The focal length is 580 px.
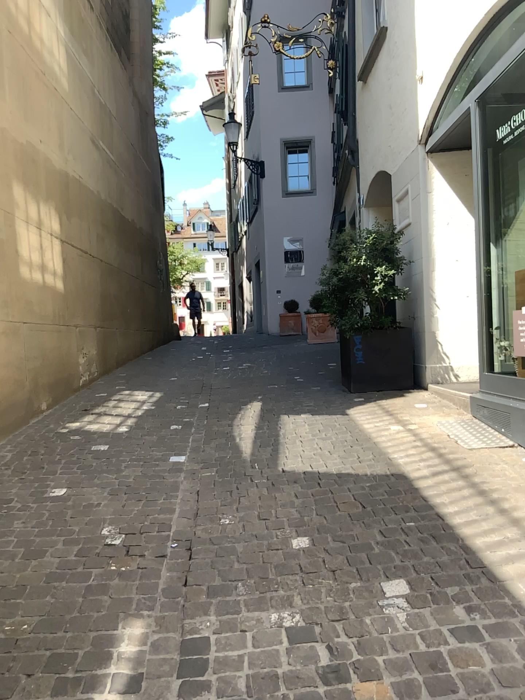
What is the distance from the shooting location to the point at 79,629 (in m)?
2.08

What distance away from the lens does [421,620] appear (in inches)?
79.5

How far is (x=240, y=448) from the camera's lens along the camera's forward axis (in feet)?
13.5

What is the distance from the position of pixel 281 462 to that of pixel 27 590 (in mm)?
1781

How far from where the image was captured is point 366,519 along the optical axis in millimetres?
2818

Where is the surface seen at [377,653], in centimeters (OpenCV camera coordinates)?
(36, 98, 188)

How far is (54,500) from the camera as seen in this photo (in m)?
3.20

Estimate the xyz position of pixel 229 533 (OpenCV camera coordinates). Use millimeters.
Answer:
(-162, 885, 2795)

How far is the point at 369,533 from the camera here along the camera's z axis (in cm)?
267

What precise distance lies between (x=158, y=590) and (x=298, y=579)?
1.82ft

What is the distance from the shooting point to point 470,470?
11.0 ft

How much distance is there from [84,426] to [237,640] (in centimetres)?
314

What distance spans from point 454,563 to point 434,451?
4.67 ft

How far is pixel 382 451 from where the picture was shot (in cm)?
380

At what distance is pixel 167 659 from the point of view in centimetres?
191

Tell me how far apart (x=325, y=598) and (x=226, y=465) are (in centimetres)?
165

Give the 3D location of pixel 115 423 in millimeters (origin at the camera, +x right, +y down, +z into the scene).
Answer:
(-1237, 631, 4867)
